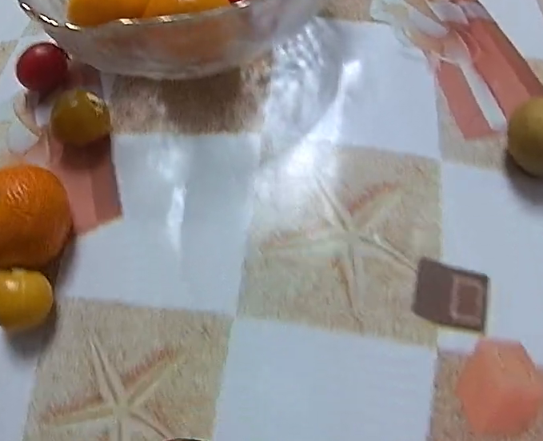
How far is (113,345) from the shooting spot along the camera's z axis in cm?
14.4

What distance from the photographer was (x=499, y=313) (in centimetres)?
14.2

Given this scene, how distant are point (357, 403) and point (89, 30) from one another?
13.9cm

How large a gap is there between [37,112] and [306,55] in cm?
11.3

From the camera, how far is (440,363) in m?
0.14

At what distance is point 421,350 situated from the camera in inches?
5.46

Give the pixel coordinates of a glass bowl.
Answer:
[291,2]

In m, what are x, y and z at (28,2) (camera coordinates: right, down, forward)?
(-0.083, -0.088, 0.157)

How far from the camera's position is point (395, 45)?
19.2cm

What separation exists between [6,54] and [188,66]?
11.5 cm

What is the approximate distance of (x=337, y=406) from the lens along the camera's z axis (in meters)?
0.13

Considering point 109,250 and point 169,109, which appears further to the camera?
point 169,109

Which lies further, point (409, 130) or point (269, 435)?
point (409, 130)

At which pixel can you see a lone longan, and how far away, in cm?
[541,135], 14.8 cm

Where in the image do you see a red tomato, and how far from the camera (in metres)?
(41, 67), 0.183 metres

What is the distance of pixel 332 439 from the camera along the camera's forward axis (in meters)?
0.13

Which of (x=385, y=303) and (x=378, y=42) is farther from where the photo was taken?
(x=378, y=42)

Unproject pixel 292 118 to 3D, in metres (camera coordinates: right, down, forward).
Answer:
(0.008, -0.037, 0.177)

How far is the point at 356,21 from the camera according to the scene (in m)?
0.20

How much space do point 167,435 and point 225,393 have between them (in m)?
0.02
